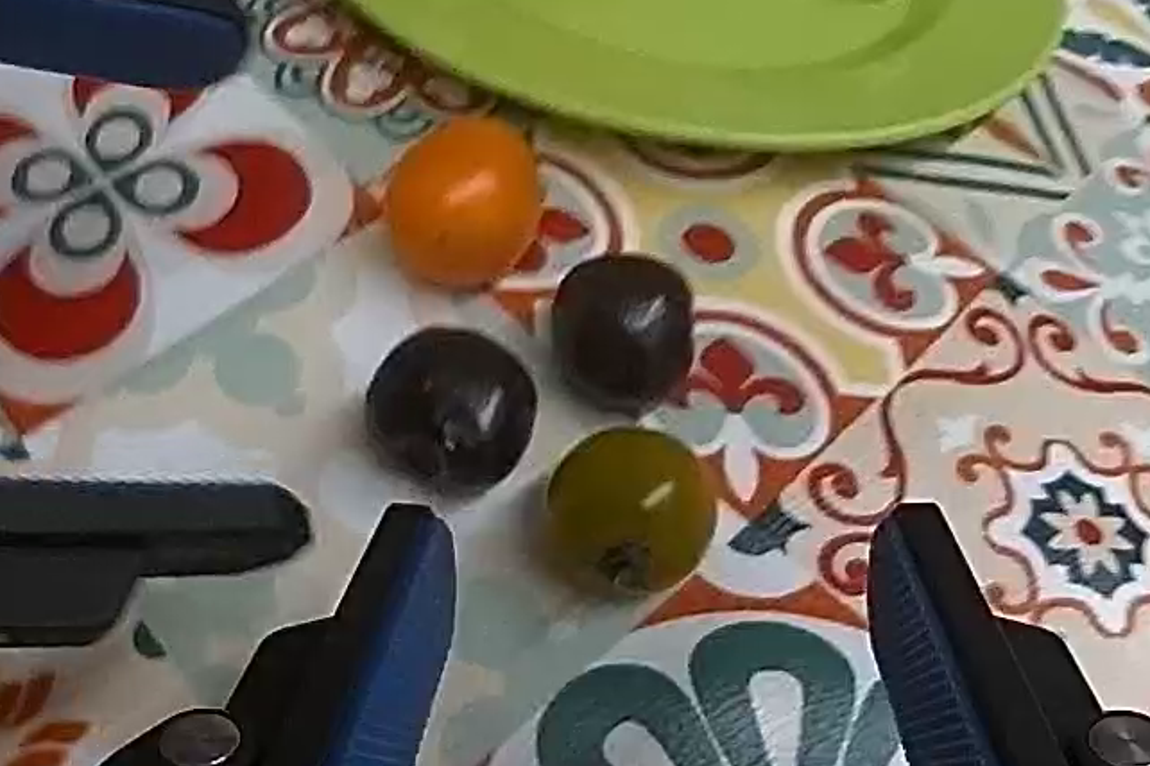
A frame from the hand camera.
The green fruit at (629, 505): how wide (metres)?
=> 0.027
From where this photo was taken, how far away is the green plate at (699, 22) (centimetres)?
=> 28.7
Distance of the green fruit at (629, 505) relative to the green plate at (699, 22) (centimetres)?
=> 15.5
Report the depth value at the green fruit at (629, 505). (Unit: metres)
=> 0.168
